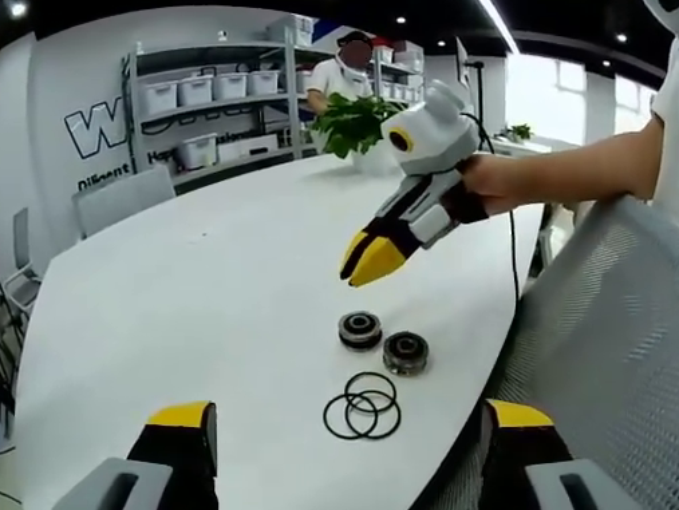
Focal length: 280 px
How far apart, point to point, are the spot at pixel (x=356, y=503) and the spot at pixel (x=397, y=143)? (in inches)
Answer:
11.6 inches.
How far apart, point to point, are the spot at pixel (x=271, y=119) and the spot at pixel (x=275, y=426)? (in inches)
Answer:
123.7 inches.
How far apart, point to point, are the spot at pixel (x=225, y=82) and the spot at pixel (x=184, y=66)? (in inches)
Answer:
24.5 inches.
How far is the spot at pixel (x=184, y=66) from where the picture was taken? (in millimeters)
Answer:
1914 millimeters.
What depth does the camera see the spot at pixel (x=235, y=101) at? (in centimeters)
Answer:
199.2 centimeters.
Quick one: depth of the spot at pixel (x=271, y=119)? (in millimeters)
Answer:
2795 millimeters.
